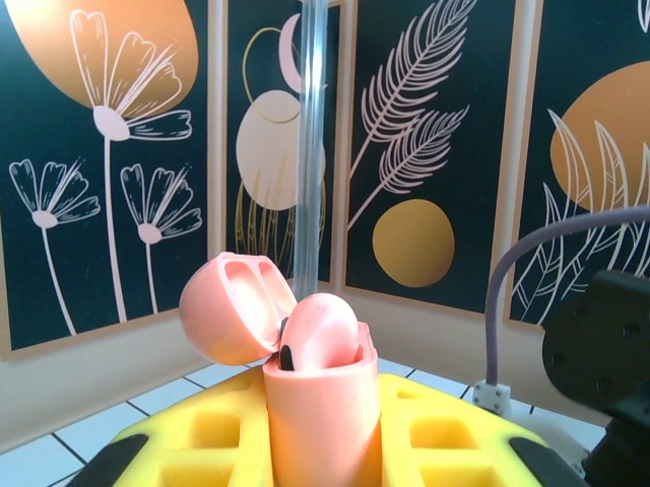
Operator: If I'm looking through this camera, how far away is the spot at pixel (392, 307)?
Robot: 33.7 in
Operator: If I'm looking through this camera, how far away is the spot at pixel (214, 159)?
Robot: 28.6 in
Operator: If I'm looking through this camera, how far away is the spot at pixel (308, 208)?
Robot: 36.7 in
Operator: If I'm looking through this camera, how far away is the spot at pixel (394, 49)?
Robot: 31.2 in
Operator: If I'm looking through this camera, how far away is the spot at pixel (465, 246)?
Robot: 29.7 in
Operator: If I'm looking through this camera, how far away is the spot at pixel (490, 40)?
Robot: 27.1 in
